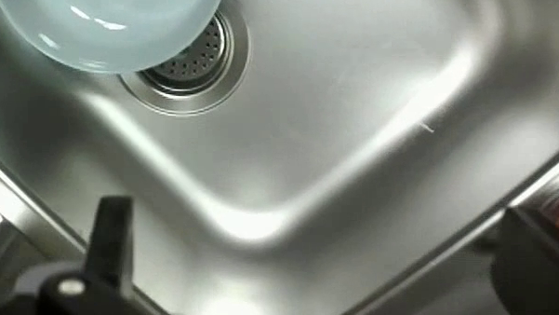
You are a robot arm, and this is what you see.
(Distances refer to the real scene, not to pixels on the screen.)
Question: Can you estimate how far point <166, 161> is from point <94, 143>?
Answer: I'd say 0.065 m.

Question: Can you estimate how far point <225, 40> is from point <459, 243>?
Answer: I'd say 0.240 m.

Question: Can you estimate how far point <30, 96> is from point <422, 309>?
Answer: I'd say 0.350 m.

Question: Compute the depth of point <166, 161> in camera coordinates.
Answer: About 0.594 m from the camera.

Question: What is the distance between the camera and point <94, 143>?
Answer: About 0.579 m.

Question: How far from the camera would you say point <459, 243> is?
Answer: It's about 0.466 m away.

Question: Camera-to-point <422, 309> range?
Answer: Somewhere near 0.488 m.

Question: What's the range from the camera to point <153, 243>?
Answer: Approximately 0.564 m.

